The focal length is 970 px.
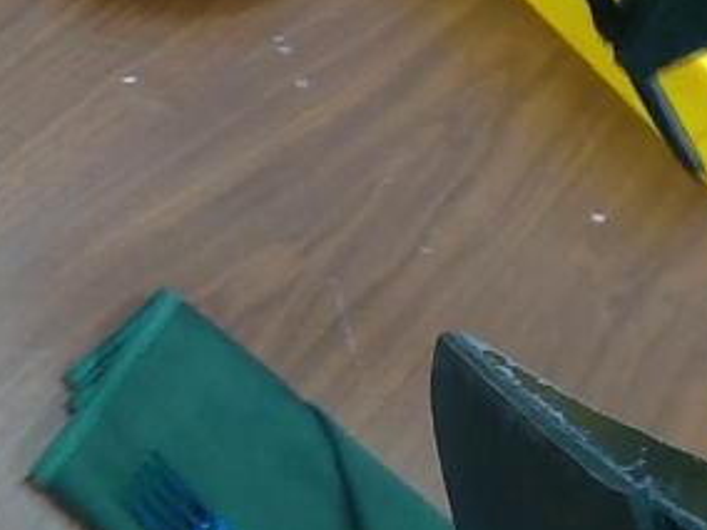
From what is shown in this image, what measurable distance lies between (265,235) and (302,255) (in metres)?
0.019

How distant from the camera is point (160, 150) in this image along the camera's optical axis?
417mm

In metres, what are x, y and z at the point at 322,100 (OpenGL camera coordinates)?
(-0.016, 0.079, -0.465)

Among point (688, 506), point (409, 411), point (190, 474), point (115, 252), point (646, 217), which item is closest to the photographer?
point (688, 506)

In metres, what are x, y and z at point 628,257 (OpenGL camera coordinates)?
(0.135, 0.005, -0.512)

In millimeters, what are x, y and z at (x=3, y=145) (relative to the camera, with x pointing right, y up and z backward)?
(-145, 49, -385)

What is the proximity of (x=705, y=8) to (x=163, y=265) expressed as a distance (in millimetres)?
221

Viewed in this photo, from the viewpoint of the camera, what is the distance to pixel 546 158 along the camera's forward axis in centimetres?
51.4

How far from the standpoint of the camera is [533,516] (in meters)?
0.111

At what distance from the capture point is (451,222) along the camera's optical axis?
47.2 centimetres

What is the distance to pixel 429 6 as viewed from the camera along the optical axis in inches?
20.47

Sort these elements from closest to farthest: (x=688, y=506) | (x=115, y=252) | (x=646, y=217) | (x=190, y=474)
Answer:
1. (x=688, y=506)
2. (x=190, y=474)
3. (x=115, y=252)
4. (x=646, y=217)

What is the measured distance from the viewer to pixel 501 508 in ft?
0.399

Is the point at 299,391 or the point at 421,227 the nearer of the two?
the point at 299,391

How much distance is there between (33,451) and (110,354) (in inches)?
1.79

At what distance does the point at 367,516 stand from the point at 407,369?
76 millimetres

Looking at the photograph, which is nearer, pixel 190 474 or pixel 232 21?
pixel 190 474

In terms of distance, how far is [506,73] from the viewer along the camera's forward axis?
20.67 inches

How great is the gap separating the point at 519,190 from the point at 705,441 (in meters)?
0.145

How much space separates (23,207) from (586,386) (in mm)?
267

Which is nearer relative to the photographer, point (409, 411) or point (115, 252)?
point (115, 252)

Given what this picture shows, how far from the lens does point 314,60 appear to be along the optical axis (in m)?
0.473

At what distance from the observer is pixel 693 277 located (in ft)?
1.728
